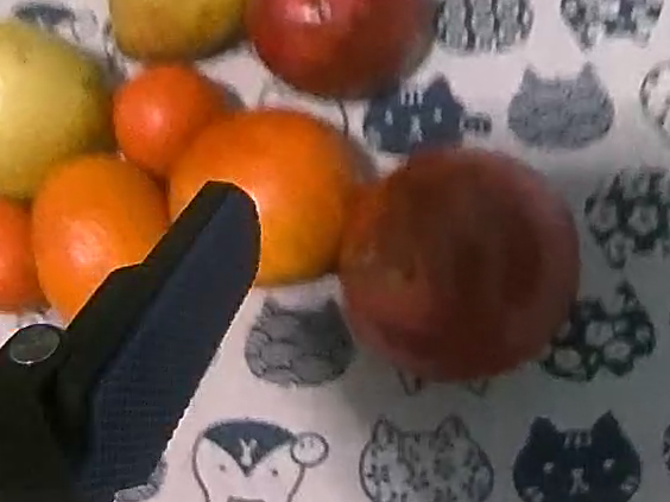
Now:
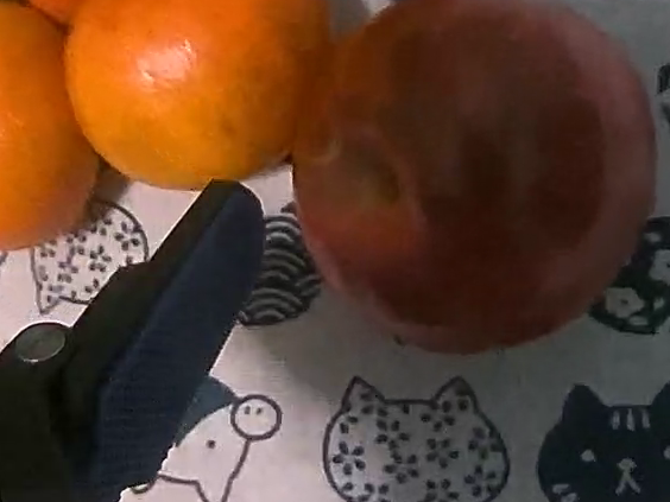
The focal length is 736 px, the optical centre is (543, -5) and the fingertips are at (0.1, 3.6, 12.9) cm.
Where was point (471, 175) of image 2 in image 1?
[460, 266]
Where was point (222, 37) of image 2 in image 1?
[290, 186]
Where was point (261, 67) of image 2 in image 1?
[319, 205]
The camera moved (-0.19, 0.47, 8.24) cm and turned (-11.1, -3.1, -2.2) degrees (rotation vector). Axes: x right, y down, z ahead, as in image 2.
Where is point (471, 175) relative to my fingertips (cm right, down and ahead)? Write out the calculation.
Same point in image 1: (460, 266)
Lens distortion: too large to triangulate
Estimated depth ≈ 11.6 cm
Right of the camera = (x − centre x) × depth / focal length = (471 − 543) × 11.6 / 736 = -1.1 cm
Down from the camera = (y − centre y) × depth / focal length = (175 − (-5)) × 11.6 / 736 = 2.8 cm
Offset = (right, down, depth) − fingertips = (-1.1, 2.8, 11.6) − (0.1, 3.6, 12.9) = (-1.2, -0.8, -1.3) cm
Between the fingers? maybe
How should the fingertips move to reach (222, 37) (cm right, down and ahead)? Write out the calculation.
Same point in image 1: (290, 186)
Lens distortion: significant, but it mostly cancels in the depth
With the camera's turn undone = (290, 186) rotated by (11.1, 3.1, 2.2) degrees = (336, 29)
Disparity in x = 336 − 222 = 114 px
Pixels from centre = 336 − 543 = -207 px
Depth = (focal length × move right − pixels from centre × move ahead) / disparity = (736 × (-0.19) − (-207) × 8.24) / 114 = (-139.84 − (-1705.68)) / 114 = 1565.84 / 114 = 13.7 cm
Right of the camera ≈ -6.5 cm
Down from the camera ≈ 0.8 cm
Offset = (right, down, depth) − fingertips = (-6.5, 0.8, 13.7) − (0.1, 3.6, 12.9) = (-6.6, -2.8, 0.8) cm
Between the fingers? no
